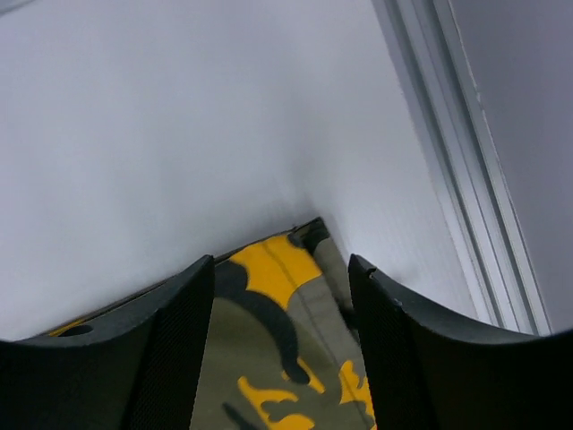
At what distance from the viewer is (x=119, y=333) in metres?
0.07

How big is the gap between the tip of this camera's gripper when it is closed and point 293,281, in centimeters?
8.8

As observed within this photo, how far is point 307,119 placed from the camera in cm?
23.2

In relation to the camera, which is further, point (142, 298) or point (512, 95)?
point (512, 95)

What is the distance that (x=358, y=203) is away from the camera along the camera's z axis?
238mm

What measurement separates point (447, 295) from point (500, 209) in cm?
7.3

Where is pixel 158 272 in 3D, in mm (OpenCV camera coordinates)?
(-88, 40, 243)

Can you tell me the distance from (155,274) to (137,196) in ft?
0.18

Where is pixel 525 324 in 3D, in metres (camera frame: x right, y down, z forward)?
(0.179, 0.081, 0.257)

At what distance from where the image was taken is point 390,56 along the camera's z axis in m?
0.23

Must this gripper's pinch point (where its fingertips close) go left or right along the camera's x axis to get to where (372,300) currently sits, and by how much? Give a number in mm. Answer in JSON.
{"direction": "right", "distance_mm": 30}

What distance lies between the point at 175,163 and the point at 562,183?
24.2 centimetres

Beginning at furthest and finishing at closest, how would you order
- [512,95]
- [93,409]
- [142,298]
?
[512,95] → [142,298] → [93,409]

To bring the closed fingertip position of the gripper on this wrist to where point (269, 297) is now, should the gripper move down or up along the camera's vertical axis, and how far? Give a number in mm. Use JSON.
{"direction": "down", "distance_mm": 35}

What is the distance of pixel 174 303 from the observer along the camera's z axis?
0.10m

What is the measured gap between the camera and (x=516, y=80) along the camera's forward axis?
0.21m

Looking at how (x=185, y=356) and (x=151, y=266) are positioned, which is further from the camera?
(x=151, y=266)

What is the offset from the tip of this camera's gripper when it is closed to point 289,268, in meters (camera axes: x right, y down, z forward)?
(0.005, 0.014, 0.083)

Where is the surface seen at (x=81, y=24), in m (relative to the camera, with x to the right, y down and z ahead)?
(-0.132, -0.124, 0.225)

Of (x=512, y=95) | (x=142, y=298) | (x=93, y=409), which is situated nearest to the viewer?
(x=93, y=409)

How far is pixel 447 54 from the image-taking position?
0.24 m

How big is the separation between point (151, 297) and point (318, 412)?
0.663ft

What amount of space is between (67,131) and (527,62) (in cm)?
28.8

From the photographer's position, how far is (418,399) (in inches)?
2.92

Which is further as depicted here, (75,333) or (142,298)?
(142,298)

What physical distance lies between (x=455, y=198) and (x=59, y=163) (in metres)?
0.27

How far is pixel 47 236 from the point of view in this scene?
24.0 centimetres
